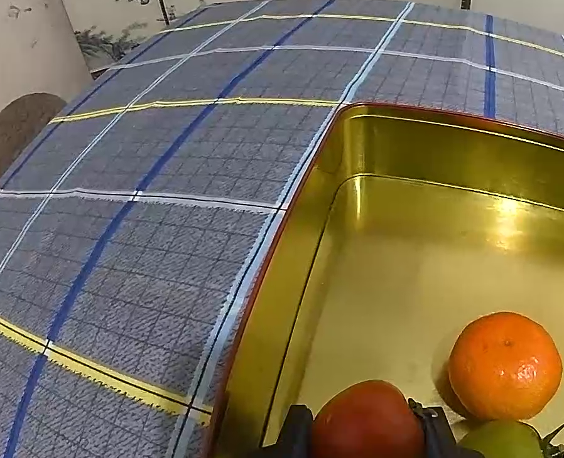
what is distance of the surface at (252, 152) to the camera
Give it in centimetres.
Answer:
Somewhere near 24.5 centimetres.
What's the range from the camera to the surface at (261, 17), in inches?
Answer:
Roughly 17.8 inches.
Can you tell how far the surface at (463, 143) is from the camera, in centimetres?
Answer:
17.1 centimetres or so.
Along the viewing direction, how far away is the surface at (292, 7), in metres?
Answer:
0.468 metres, roughly.
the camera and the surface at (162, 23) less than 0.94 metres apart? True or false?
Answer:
false
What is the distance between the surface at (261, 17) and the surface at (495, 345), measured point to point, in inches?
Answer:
I get 18.9 inches.
